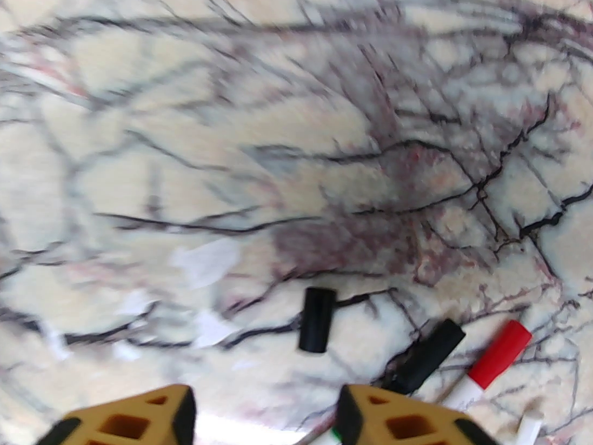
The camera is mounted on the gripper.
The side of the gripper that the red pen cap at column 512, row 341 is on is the right.
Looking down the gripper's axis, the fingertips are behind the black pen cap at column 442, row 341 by four centimetres.
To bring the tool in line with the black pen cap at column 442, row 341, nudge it right.
